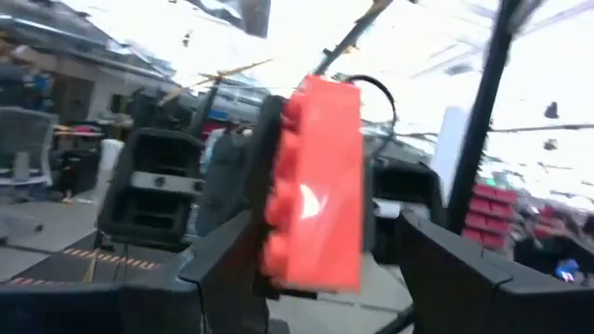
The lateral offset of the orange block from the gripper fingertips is 0.6 centimeters left.
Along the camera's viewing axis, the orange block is 9.0 centimeters out.
